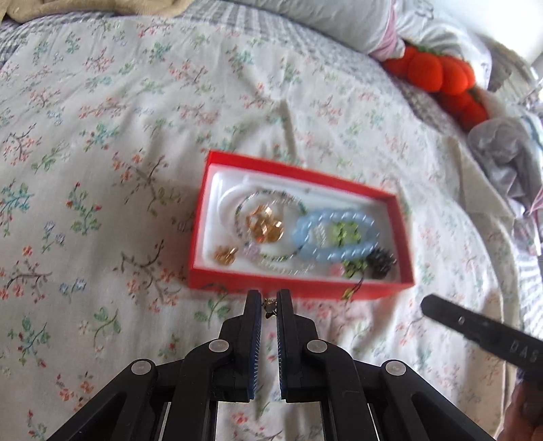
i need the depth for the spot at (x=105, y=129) approx. 20.3 cm
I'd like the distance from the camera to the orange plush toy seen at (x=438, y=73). approx. 52.3 cm
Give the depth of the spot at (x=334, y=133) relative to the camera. approx. 34.9 cm
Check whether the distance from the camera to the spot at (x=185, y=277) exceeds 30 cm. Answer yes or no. no
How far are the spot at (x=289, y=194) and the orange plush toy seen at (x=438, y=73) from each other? approx. 73.9 cm
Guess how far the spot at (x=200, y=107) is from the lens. approx. 27.9 cm
